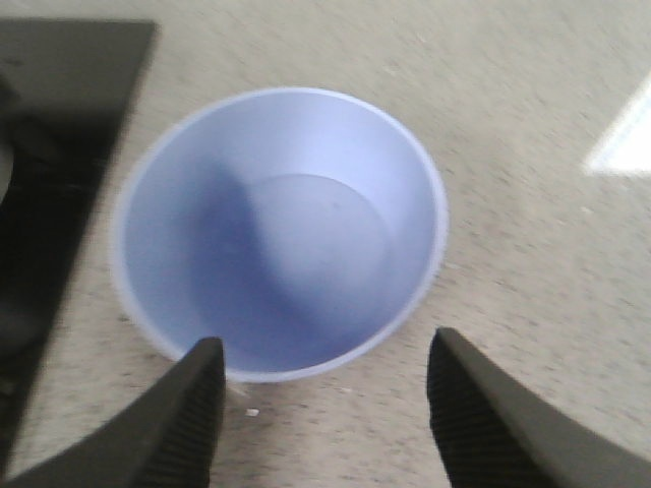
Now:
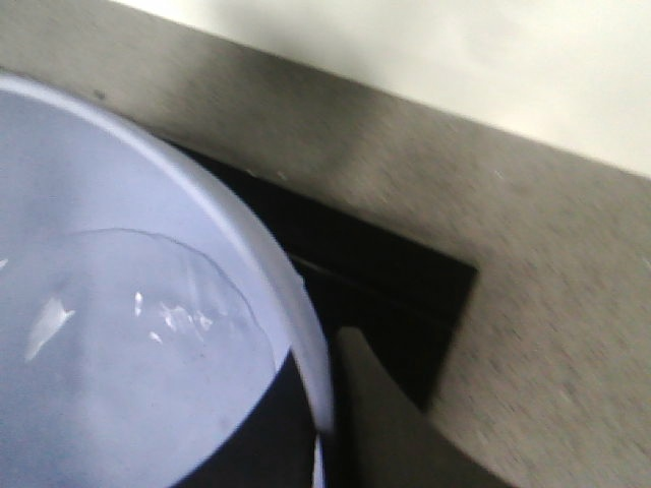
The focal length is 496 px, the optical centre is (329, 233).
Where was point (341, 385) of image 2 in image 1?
on the gripper
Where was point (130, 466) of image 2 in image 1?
out of view
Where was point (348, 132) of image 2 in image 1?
out of view
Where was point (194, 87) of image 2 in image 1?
out of view
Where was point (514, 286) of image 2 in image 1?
[186, 29]
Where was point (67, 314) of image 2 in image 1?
out of view
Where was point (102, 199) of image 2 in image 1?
out of view
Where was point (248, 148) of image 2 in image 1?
out of view
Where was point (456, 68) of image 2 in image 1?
out of view
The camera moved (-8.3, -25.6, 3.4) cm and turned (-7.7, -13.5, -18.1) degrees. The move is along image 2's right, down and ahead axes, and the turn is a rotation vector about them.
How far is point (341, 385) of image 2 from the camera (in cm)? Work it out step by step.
In image 1: it moves with the camera, so can't triangulate
Depth ≈ 9.3 cm
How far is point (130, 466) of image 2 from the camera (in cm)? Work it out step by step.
In image 1: out of view, so can't triangulate
Depth ≈ 14.7 cm
